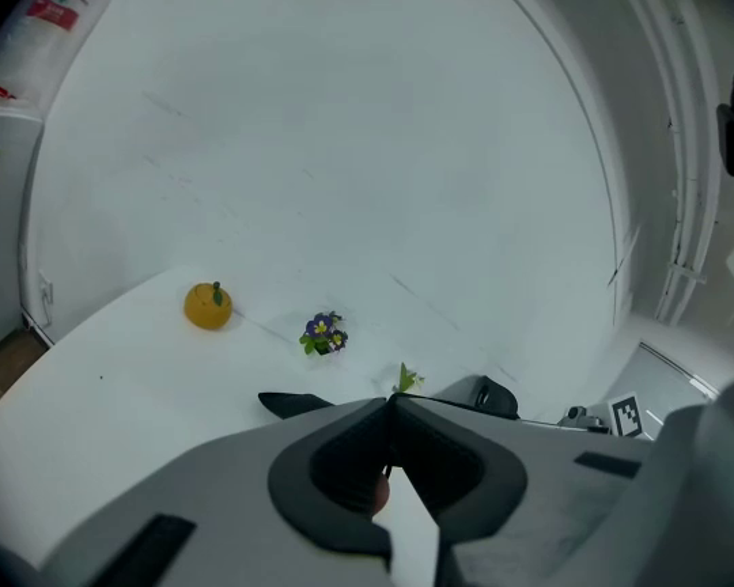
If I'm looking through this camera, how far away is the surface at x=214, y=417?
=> around 24.9 cm
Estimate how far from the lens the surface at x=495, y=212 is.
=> around 52.3 cm
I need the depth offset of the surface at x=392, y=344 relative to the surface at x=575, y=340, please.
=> around -35.6 cm
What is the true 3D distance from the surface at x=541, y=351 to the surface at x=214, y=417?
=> around 134.4 cm
